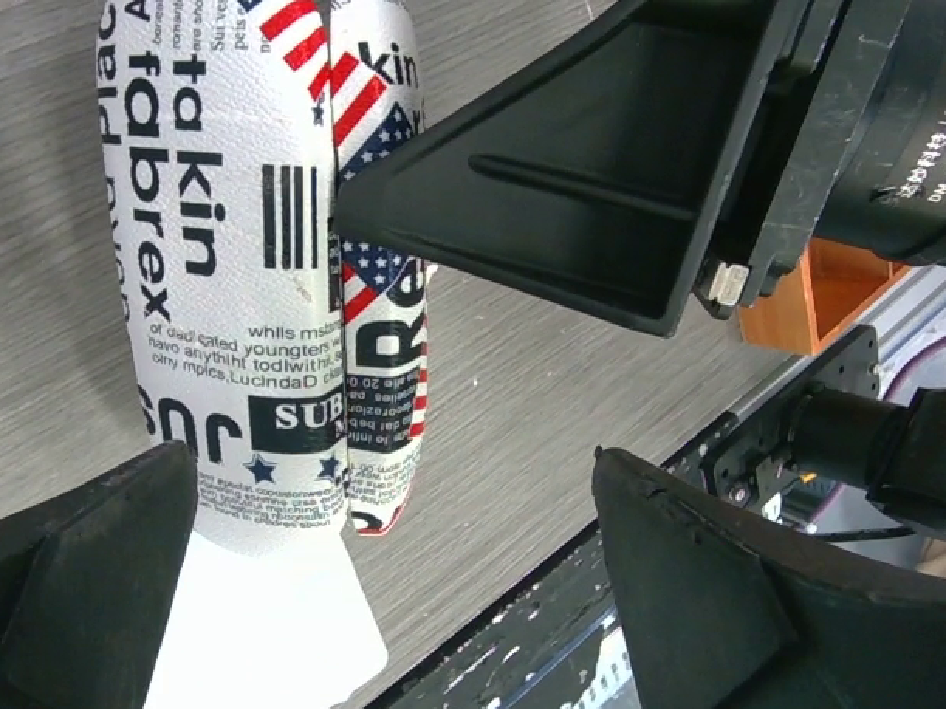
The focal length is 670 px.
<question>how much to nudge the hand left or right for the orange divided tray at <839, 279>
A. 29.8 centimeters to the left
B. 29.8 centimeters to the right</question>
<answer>B.</answer>
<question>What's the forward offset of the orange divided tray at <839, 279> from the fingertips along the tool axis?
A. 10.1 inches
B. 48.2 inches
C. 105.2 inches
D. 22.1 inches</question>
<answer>A.</answer>
